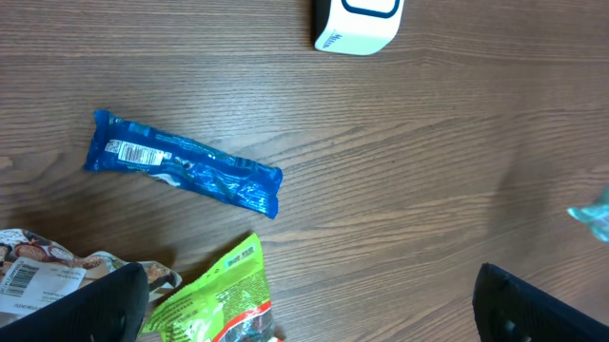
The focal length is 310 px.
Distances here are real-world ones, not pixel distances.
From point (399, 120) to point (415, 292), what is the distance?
10.05 inches

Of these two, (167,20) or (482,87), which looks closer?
(167,20)

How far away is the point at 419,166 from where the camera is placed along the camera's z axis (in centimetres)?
44.7

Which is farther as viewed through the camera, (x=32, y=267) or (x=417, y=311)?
(x=417, y=311)

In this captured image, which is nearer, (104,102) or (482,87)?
(104,102)

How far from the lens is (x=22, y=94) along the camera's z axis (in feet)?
0.92

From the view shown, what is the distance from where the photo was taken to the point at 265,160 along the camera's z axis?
365mm

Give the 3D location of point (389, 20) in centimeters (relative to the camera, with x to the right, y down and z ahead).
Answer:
(9.3, -16.9, 34.2)

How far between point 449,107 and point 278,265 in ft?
1.11

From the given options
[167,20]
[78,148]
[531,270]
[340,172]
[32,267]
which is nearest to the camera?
[32,267]

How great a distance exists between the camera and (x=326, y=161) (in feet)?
1.29

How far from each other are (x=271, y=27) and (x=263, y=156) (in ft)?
0.50

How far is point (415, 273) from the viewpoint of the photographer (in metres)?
0.46

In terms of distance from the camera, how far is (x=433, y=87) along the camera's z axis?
0.45m

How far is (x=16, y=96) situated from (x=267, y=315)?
0.33 metres

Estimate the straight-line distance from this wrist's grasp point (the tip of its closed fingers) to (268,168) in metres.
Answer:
0.26

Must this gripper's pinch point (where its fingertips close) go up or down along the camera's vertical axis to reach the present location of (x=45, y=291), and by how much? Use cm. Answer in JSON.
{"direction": "down", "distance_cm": 6.2}

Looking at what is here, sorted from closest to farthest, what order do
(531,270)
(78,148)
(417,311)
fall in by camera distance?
(78,148), (417,311), (531,270)

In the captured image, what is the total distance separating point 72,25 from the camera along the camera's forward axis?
0.29 meters

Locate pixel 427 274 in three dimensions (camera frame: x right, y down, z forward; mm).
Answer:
(184, 155, 464)

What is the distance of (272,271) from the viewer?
375 mm

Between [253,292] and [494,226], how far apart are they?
41.2 cm

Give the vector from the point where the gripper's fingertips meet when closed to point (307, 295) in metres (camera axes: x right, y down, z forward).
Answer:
(0.003, 0.126, 0.299)

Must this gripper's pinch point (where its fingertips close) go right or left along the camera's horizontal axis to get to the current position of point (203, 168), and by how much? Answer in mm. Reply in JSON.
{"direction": "left", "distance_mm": 103}

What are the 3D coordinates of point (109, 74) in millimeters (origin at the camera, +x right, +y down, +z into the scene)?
(-195, -96, 304)

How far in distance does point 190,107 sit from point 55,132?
125mm

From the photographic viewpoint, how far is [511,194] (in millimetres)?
522
